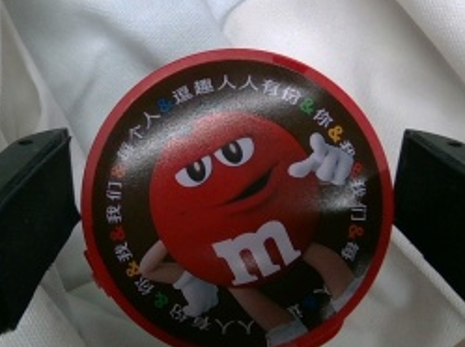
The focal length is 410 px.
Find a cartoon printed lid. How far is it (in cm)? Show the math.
Location: (238, 204)
Edge pixels: (98, 135), (375, 273)
Span in the image = sqrt((375 - 98)^2 + (273 - 135)^2) = 309 px
Physical span: about 5.8 cm
Distance from the camera = focal length * physical span / span in the image = 410 * 5.8 / 309 = 7.7 cm
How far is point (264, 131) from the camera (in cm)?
7.3
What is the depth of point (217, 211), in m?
0.07
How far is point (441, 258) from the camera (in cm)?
8.4
